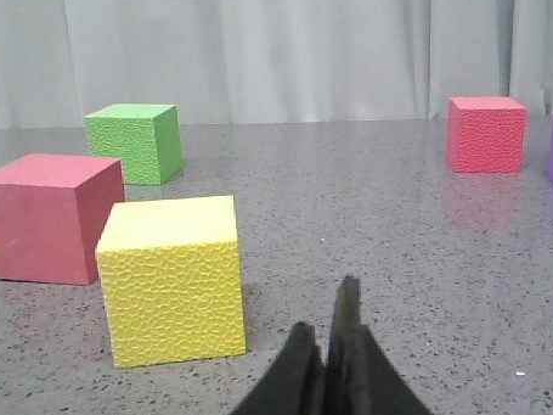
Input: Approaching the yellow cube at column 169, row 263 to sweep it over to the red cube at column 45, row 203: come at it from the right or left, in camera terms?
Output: right
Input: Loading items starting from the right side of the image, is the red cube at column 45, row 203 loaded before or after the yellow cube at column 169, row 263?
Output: after
